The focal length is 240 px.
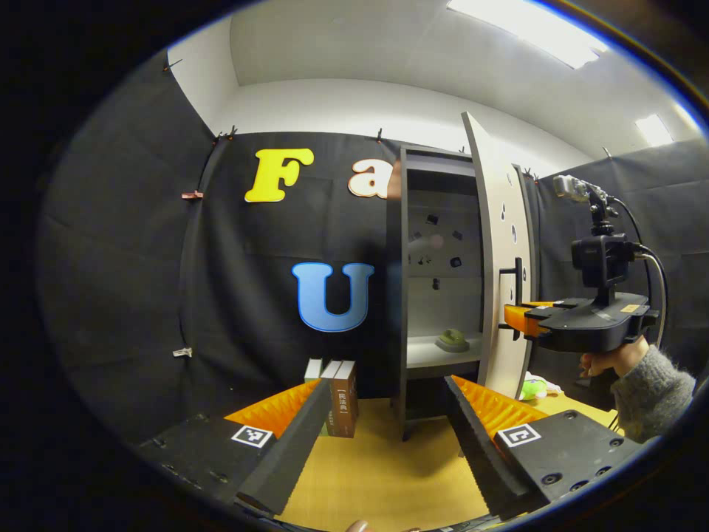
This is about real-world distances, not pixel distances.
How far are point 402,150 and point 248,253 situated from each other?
692mm

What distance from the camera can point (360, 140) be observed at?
1.068m

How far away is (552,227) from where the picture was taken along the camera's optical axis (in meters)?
1.012

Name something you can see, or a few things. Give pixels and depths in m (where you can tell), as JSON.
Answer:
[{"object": "cabinet", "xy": [402, 295], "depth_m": 0.532}, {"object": "table", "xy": [388, 473]}]

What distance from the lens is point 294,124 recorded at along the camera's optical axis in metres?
1.030

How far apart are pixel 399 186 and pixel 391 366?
0.573 metres

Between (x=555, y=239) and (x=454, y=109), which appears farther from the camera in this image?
(x=454, y=109)

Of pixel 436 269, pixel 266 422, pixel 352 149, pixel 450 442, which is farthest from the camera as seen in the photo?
pixel 352 149

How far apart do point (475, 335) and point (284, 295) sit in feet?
2.519

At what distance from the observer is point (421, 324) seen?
2.698 feet

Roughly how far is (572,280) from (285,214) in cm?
149.7

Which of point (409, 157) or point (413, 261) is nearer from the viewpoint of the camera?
point (409, 157)

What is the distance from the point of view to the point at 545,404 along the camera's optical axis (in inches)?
20.03

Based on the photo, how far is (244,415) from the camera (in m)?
0.085

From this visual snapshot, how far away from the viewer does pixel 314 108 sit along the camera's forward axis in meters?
1.080

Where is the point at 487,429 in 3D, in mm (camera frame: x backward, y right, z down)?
(-66, 54, 81)

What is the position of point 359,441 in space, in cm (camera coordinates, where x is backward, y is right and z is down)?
(-51.2, -0.9, 58.1)

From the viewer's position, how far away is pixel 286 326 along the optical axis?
2.928ft
